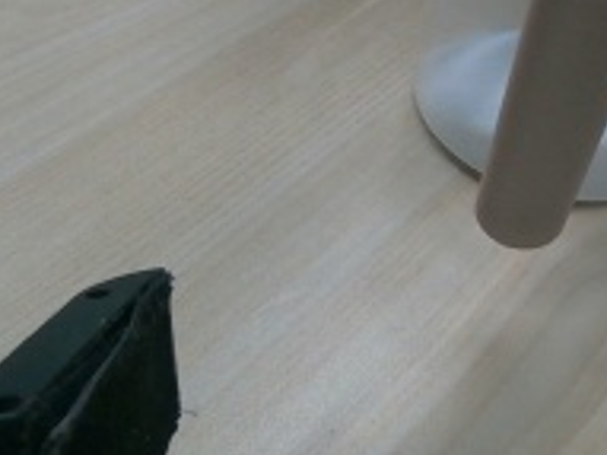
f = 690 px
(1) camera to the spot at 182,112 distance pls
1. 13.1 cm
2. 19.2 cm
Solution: 2
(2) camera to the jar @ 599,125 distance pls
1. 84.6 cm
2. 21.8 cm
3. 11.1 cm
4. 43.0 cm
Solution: 3
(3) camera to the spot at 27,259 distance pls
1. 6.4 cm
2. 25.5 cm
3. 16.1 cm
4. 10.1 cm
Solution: 3
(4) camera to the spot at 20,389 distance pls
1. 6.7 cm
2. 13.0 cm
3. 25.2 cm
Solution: 1
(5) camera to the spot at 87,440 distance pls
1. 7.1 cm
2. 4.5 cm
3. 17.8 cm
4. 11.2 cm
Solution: 1
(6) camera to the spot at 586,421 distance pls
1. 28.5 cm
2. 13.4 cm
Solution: 2
